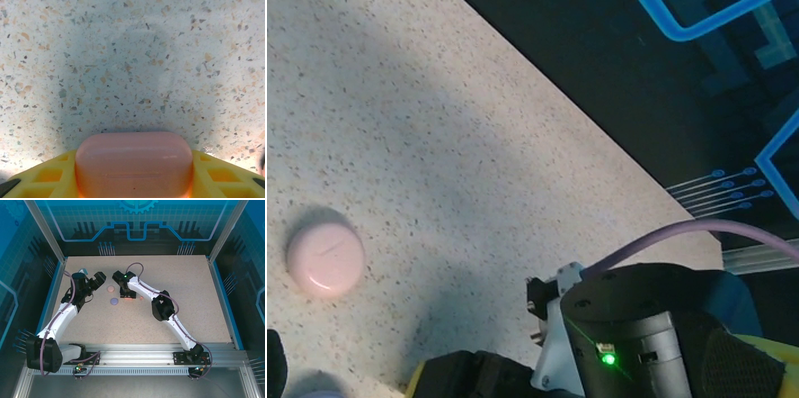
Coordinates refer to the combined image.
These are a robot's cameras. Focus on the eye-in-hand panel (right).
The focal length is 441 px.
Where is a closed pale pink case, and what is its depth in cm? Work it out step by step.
Location: (326, 259)
Edge pixels: (286, 259), (364, 259)
Size in the image = 364 - 286 = 78 px
True size ~ 4.8 cm
Depth = focal length * true size / size in the image = 441 * 4.8 / 78 = 27.1 cm
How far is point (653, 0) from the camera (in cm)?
45.4
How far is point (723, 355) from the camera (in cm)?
8.6
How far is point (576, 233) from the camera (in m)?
0.51
